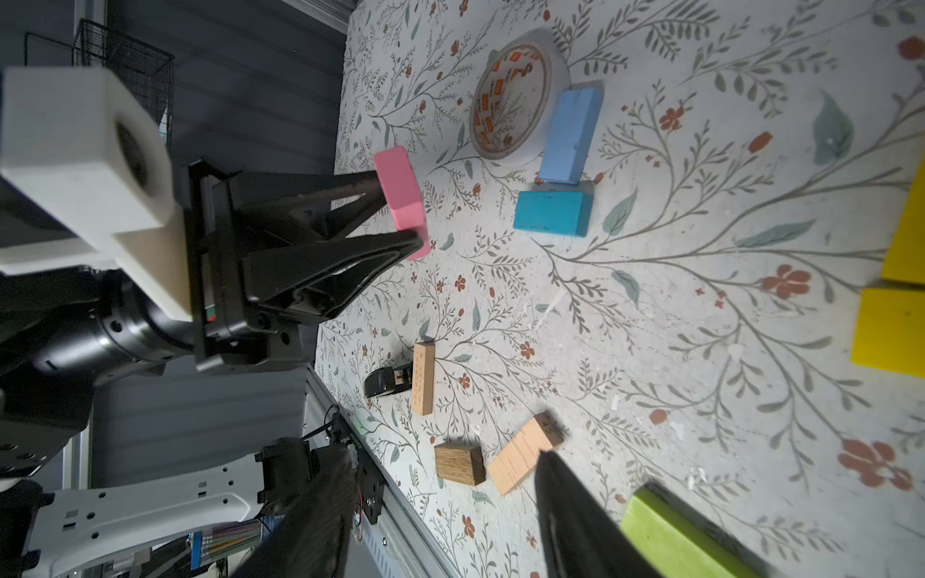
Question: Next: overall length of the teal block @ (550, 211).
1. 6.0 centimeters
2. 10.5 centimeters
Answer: 1

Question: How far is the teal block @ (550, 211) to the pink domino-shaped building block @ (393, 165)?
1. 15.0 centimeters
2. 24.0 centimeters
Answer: 1

